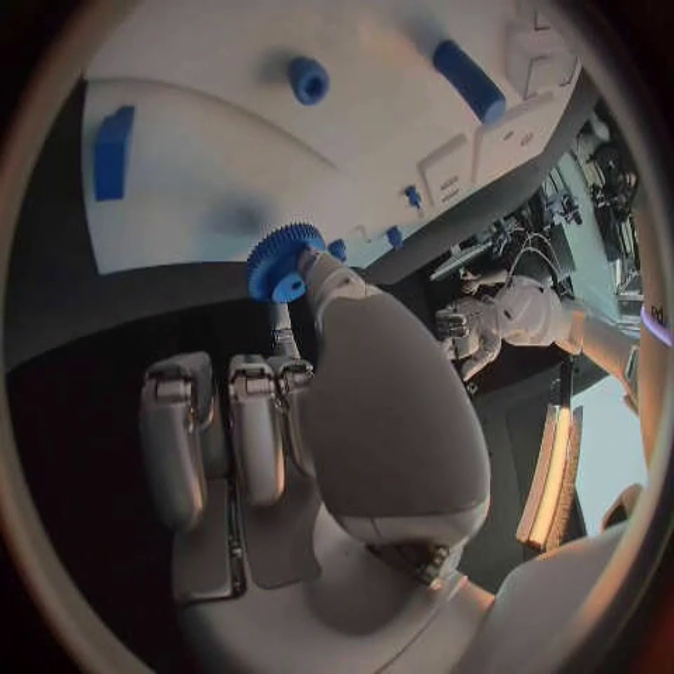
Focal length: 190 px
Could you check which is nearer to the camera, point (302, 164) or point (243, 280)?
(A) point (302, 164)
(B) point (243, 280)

A

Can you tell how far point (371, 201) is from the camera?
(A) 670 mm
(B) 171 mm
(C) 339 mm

B

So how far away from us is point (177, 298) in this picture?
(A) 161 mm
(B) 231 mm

A

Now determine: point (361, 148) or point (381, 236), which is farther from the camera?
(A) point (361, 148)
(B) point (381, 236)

B

